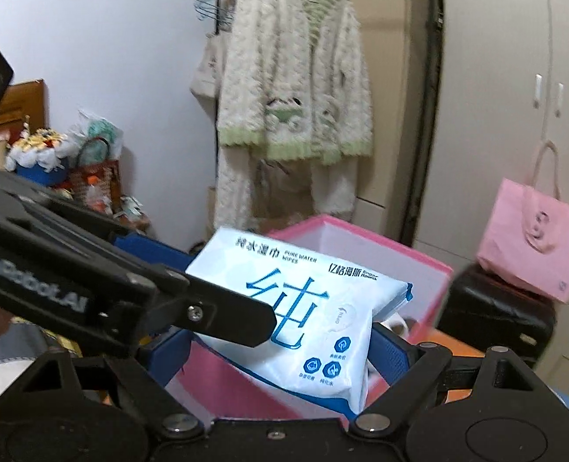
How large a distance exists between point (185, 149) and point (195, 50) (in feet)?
1.569

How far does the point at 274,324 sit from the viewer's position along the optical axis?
12.3 centimetres

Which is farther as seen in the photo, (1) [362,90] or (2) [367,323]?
(1) [362,90]

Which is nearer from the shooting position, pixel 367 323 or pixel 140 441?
pixel 140 441

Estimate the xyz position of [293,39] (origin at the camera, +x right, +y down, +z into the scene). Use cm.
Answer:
(3.1, -57.6, 86.1)

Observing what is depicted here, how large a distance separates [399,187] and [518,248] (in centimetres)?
58.2

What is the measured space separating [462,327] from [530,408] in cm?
91.5

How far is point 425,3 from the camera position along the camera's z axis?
0.976 meters

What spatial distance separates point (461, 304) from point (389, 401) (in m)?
0.897

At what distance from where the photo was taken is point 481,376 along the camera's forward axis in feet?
0.212

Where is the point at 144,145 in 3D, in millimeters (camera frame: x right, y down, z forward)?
(-613, -388, 1317)

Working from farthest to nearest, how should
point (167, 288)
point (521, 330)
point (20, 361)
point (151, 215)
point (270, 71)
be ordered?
point (151, 215), point (270, 71), point (521, 330), point (20, 361), point (167, 288)

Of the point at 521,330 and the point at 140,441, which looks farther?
the point at 521,330

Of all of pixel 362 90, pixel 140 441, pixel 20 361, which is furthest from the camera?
pixel 362 90

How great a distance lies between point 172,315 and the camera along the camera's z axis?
0.292 feet

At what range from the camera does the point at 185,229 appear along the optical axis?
162.3cm

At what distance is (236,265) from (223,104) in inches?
31.77

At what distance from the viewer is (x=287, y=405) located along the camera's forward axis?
18.5cm

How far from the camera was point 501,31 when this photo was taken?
0.678 metres

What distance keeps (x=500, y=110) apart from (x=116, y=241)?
1.030m

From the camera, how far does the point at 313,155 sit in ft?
3.373

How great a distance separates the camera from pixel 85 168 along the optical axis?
1062 mm

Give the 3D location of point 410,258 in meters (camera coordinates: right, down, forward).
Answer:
(0.165, 0.035, 0.405)
